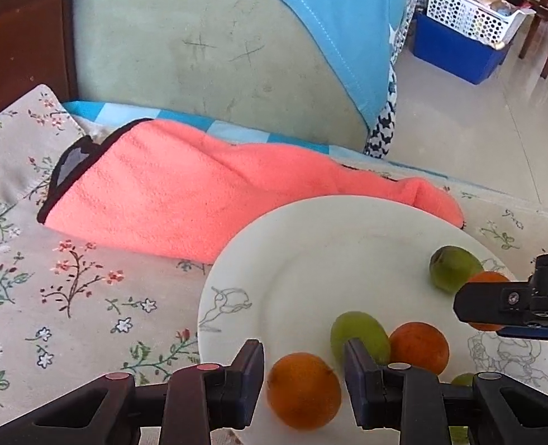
* **the white plate at pixel (308, 264) depth from viewpoint:** 24.4 cm.
* **range to the surface at (246, 175):** 28.3 cm.
* **the orange at pixel (305, 393) distance from the white plate at pixel (308, 264):** 10.0 cm.
* **the surface at (424, 96) rearward offset from the surface at (0, 128):** 104.5 cm.
